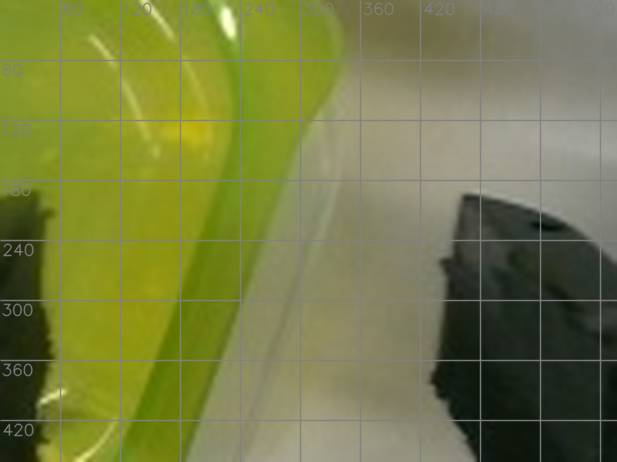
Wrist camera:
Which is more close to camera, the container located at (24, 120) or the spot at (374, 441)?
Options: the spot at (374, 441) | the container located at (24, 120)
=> the container located at (24, 120)
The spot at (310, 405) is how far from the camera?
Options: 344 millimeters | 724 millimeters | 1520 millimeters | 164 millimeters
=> 164 millimeters
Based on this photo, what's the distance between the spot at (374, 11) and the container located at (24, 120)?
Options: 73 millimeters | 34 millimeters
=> 73 millimeters
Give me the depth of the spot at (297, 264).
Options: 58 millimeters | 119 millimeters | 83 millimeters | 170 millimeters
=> 170 millimeters
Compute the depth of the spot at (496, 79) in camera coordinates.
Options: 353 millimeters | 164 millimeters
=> 164 millimeters
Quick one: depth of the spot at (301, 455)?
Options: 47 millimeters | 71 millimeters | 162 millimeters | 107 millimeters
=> 162 millimeters
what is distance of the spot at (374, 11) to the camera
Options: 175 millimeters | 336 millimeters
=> 175 millimeters
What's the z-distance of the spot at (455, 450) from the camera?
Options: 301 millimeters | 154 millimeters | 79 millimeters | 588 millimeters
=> 154 millimeters
